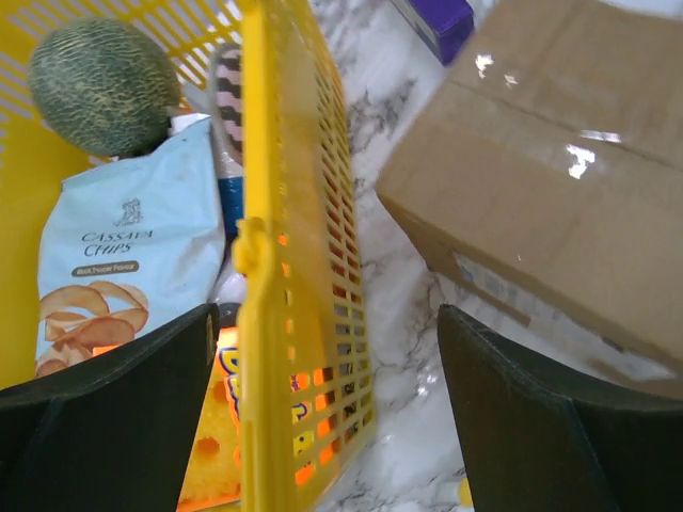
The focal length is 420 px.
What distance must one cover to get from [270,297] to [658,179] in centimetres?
18.1

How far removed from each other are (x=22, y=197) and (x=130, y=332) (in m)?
0.185

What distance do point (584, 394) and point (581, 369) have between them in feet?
1.011

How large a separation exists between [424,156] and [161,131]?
0.265 meters

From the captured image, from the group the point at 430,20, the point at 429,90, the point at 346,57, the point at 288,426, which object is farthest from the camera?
the point at 346,57

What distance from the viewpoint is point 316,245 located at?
0.277m

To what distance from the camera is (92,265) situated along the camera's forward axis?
1.126 ft

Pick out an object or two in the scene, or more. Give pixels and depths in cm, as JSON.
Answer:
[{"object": "yellow basket", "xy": [288, 213], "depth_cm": 23.0}]

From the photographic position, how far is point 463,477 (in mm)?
348

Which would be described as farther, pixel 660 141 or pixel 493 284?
pixel 493 284

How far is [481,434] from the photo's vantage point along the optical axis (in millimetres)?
103

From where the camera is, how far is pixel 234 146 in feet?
1.023

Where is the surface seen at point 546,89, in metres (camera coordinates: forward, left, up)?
(0.212, -0.104, 0.088)

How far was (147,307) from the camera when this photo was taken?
321 mm

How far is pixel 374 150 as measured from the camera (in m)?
0.445

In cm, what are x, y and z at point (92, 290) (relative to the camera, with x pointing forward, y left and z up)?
(33.2, 20.2, -2.4)

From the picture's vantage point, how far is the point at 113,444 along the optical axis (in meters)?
0.083

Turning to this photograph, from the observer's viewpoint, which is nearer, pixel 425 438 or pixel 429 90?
pixel 425 438
